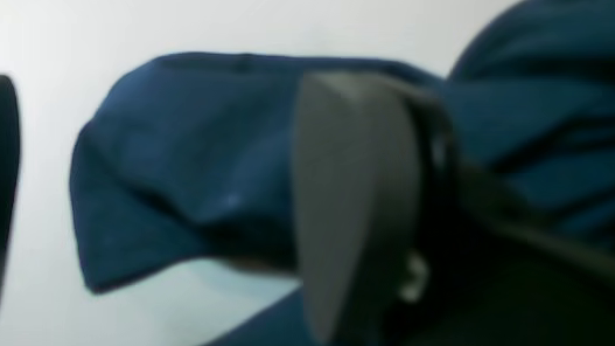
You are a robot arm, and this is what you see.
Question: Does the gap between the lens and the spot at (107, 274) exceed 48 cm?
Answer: No.

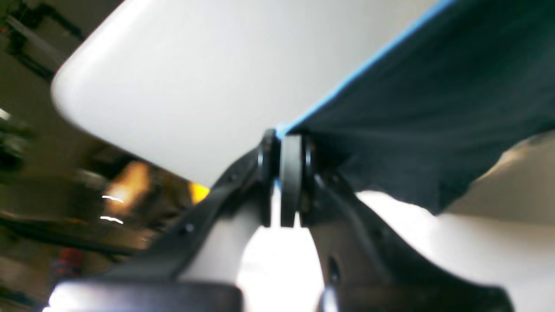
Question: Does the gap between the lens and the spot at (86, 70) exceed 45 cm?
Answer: No.

